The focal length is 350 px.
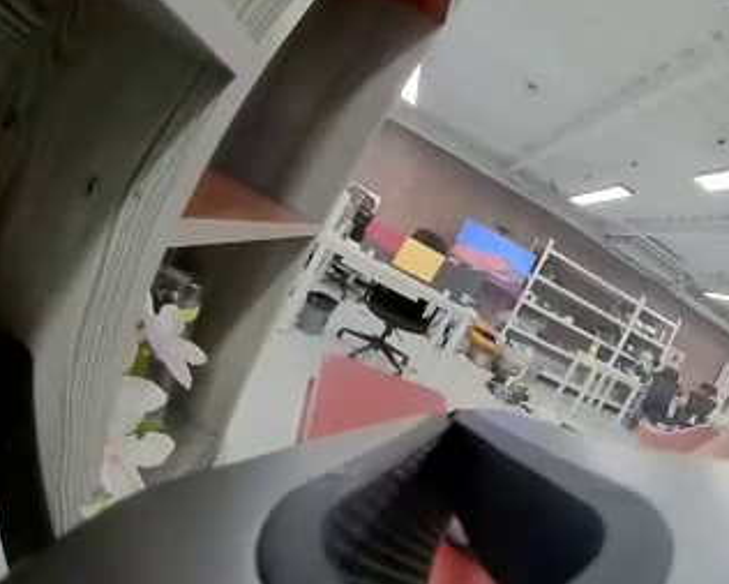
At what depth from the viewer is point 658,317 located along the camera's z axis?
3.96m

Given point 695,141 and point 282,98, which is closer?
point 282,98

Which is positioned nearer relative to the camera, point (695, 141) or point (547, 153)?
point (695, 141)

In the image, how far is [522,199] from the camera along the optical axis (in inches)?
172.90

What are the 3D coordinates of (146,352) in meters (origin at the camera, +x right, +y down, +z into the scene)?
(-0.161, 0.047, 0.246)

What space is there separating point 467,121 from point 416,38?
13.954 ft

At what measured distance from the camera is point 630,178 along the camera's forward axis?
2886 mm

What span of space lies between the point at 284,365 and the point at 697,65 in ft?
9.98

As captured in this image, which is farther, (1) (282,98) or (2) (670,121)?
(2) (670,121)

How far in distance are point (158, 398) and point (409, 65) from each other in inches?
14.72

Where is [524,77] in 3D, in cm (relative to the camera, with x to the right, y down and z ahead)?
(135.1, -187.5, 244.0)

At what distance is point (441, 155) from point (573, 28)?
9.609 feet

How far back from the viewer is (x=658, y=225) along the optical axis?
129.18 inches

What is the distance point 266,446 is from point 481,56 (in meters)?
3.25

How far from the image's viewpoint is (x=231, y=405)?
394 mm

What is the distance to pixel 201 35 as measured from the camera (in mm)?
78

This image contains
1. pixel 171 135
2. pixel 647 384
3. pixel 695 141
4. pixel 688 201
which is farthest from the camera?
pixel 647 384

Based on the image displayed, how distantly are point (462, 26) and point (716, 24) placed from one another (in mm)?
1901

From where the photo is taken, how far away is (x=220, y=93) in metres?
0.10

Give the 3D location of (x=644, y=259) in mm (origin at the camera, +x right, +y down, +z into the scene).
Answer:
(4045, -370, 4011)

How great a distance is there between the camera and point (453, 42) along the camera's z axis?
2531mm

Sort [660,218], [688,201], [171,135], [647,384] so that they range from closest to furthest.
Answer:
1. [171,135]
2. [688,201]
3. [660,218]
4. [647,384]

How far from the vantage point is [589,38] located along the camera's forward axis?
62.68 inches
